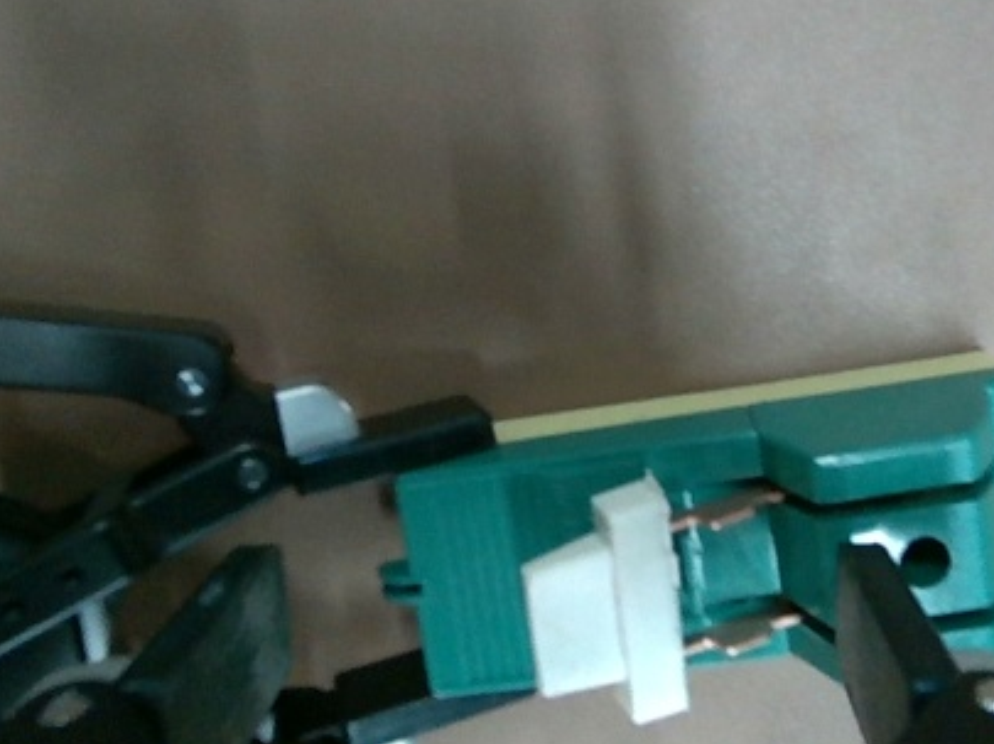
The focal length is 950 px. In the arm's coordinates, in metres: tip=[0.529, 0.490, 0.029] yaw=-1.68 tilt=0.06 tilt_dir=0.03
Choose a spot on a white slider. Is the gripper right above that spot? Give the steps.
White slider: at (602, 602)
Where the gripper would land: (557, 578)
Error right in the image ≈ 0.008 m
Error up in the image ≈ -0.001 m
Image right, in the arm's axes = (cos(yaw), sin(yaw)) = (cos(-1.68), sin(-1.68)) = (-0.109, -0.994)
Image up, in the arm's axes = (-sin(yaw), cos(yaw)) = (0.994, -0.109)
Move = error right × image right + error up × image up = 0.008 × (-0.109, -0.994) + (-0.001) × (0.994, -0.109) = (-0.002, -0.008) m
Target = tip + move = (0.529, 0.490) + (-0.002, -0.008) = (0.527, 0.482) m
Length of the move = √((-0.002)² + (-0.008)²) = 0.008 m
Lined up (within 0.02 m)? 0.008 < 0.02, so yes
